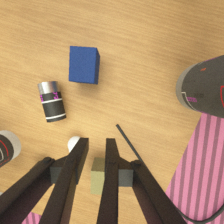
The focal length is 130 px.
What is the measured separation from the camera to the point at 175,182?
198 millimetres

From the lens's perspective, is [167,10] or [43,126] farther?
[43,126]

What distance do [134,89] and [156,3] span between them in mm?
102

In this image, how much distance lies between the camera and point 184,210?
0.675ft

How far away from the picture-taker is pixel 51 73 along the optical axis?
0.170 m

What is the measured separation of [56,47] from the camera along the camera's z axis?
0.540ft

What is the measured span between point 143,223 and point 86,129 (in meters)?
0.179

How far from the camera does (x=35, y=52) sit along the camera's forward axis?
0.166 metres

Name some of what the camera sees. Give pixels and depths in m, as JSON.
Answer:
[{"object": "battery", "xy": [52, 101], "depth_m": 0.152}, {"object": "cube", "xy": [97, 175], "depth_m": 0.160}, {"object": "block", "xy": [84, 65], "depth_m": 0.134}]

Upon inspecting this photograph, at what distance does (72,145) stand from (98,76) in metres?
0.098

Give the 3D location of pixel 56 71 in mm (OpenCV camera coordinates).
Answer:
(-76, -55, 170)

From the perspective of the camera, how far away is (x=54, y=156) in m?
0.192

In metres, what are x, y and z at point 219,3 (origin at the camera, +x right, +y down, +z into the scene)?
(0.122, -0.124, 0.157)

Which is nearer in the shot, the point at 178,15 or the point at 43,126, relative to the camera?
the point at 178,15

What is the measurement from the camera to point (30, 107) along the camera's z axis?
0.586ft

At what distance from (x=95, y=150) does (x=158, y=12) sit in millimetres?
197

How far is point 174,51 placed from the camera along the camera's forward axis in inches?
6.52
